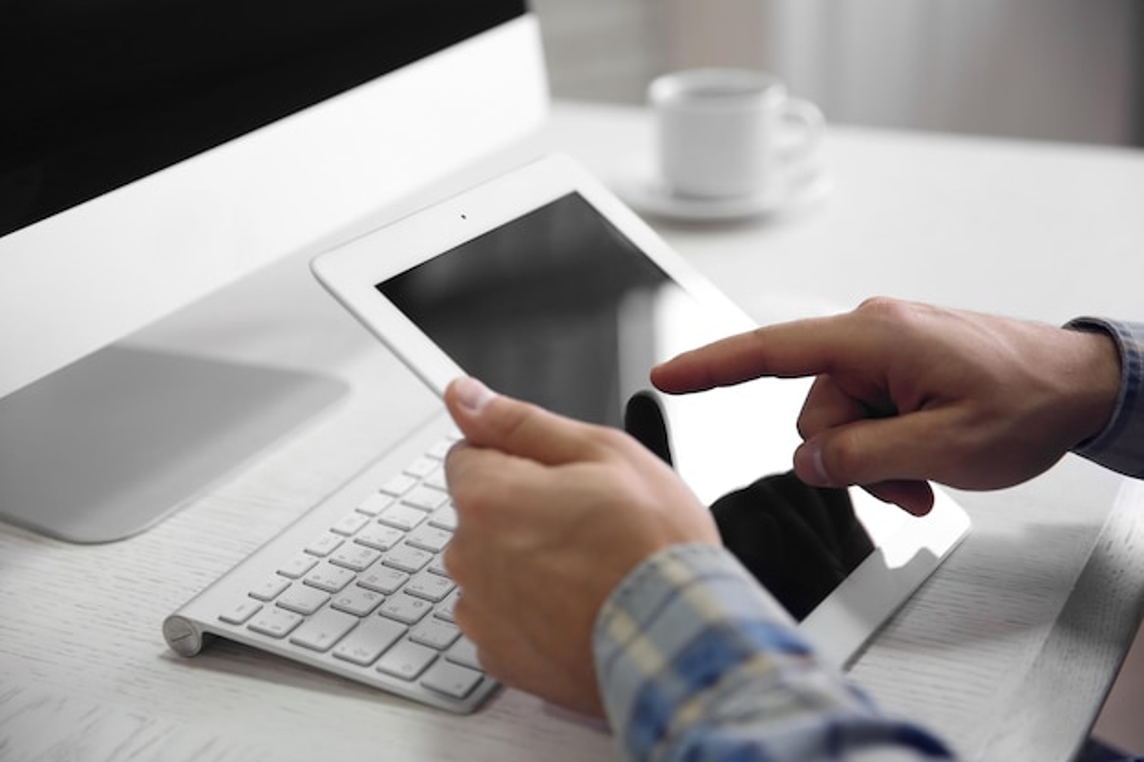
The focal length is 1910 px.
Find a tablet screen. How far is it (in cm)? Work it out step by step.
Pixel: (598, 355)
Opposite edges: (466, 242), (850, 571)
Size in the image = √((850 - 466)² + (571 - 242)²) = 506 px
Actual size ≈ 19.8 cm
Distance from the camera = focal length · actual size / size in the image = 1910 · 19.8 / 506 = 74.7 cm
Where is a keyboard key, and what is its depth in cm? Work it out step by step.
Pixel: (370, 640)
Opposite edges: (337, 656), (399, 624)
Size in the image = √((399 - 337)² + (656 - 624)²) = 70 px
Actual size ≈ 2.5 cm
Distance from the camera = focal length · actual size / size in the image = 1910 · 2.5 / 70 = 68.2 cm
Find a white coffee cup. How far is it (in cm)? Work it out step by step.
Pixel: (730, 132)
Opposite edges: (656, 128), (819, 136)
Size in the image = √((819 - 656)² + (136 - 128)²) = 163 px
Actual size ≈ 9.3 cm
Distance from the camera = focal length · actual size / size in the image = 1910 · 9.3 / 163 = 109.0 cm
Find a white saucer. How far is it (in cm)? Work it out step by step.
Pixel: (722, 209)
Opposite edges: (616, 194), (828, 192)
Size in the image = √((828 - 616)² + (194 - 192)²) = 212 px
Actual size ≈ 12.2 cm
Distance from the camera = focal length · actual size / size in the image = 1910 · 12.2 / 212 = 109.9 cm
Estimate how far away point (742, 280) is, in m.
0.990
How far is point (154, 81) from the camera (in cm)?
77.9
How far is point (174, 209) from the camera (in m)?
0.791
